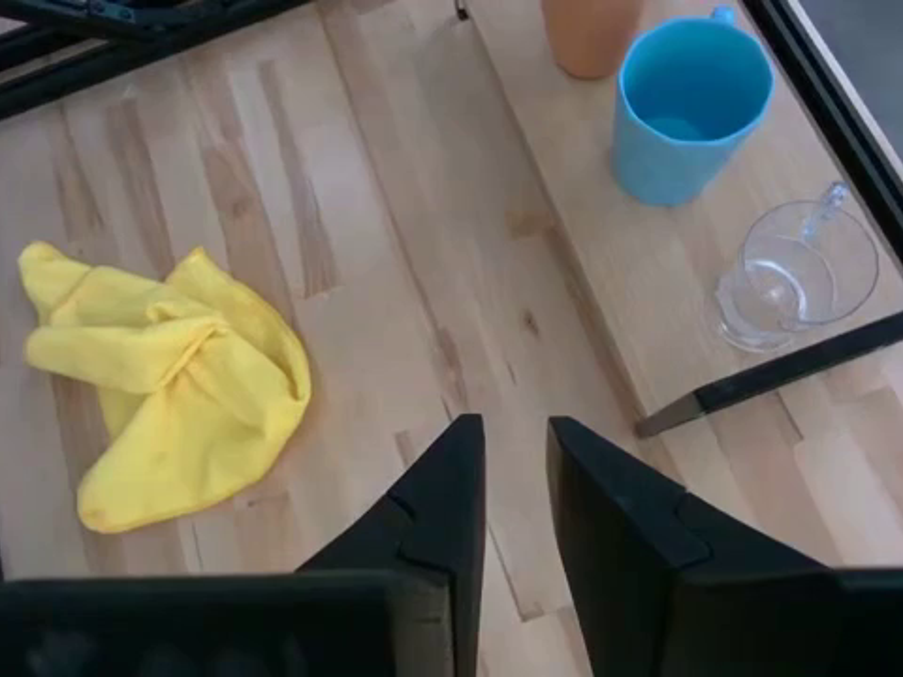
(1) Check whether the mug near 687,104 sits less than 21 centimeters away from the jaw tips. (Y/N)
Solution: N
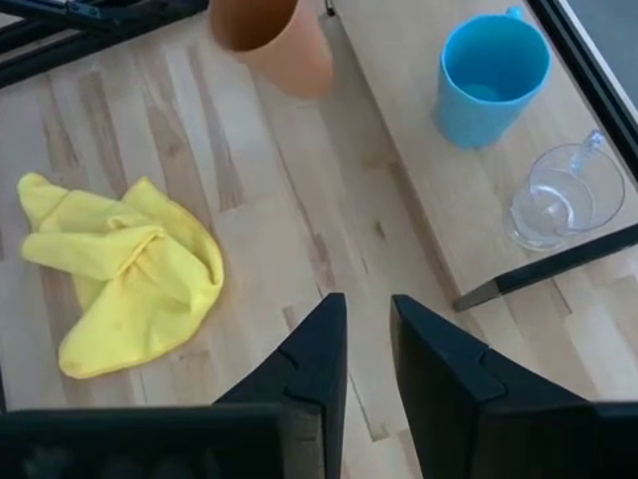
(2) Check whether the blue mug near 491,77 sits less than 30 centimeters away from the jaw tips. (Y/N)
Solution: N
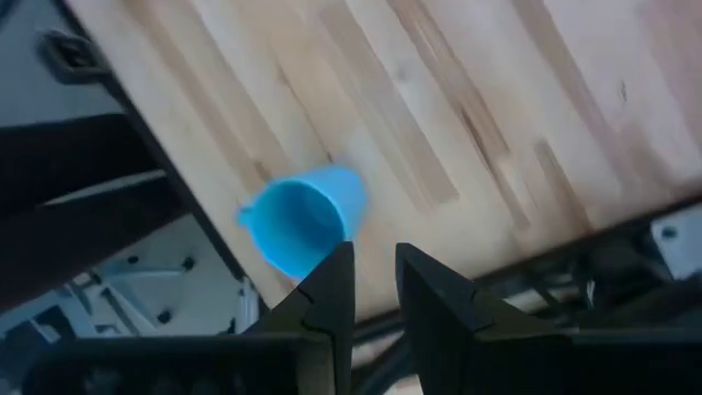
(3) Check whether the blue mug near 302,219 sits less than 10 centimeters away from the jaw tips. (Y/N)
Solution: N
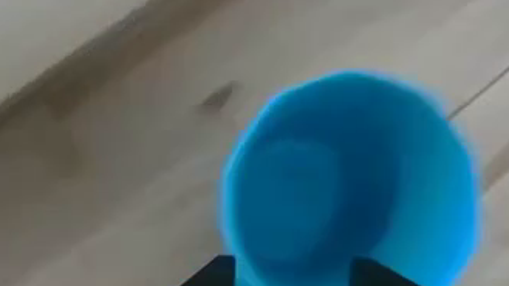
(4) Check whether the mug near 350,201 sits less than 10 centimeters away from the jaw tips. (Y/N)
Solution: N
